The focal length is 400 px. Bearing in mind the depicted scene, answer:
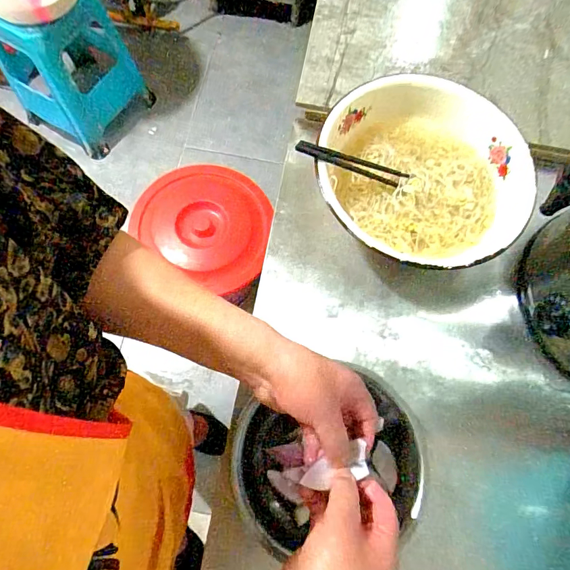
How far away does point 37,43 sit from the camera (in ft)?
4.04

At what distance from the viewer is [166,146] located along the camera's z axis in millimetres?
1615

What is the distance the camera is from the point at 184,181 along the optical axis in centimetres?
107.3

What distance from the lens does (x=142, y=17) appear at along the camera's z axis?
1734mm

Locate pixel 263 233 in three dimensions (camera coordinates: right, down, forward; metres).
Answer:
(-0.055, -0.133, 1.038)

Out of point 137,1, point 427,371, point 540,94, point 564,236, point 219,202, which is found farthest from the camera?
point 137,1

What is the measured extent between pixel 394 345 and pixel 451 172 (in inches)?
10.38

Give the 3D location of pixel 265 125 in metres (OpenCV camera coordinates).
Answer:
(-0.081, -0.652, 1.650)

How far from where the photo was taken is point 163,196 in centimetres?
105.8

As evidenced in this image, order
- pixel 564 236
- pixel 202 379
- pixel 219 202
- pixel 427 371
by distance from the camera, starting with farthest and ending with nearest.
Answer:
1. pixel 202 379
2. pixel 219 202
3. pixel 427 371
4. pixel 564 236

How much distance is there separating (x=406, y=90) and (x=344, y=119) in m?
0.10

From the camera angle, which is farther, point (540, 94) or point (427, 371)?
point (540, 94)

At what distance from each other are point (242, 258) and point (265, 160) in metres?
0.69

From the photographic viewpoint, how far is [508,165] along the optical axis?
1.871ft

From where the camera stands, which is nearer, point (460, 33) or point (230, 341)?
point (230, 341)

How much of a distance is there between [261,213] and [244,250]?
10.9 cm

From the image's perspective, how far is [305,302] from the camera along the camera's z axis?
1.899 feet

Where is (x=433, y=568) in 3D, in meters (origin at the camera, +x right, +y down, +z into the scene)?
(0.168, 0.322, 0.459)

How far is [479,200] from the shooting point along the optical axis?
57.3cm

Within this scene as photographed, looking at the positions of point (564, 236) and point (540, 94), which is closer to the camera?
point (564, 236)

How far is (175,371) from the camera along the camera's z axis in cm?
129.6

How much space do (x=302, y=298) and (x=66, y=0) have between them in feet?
3.83

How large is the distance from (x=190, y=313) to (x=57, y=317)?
113 millimetres
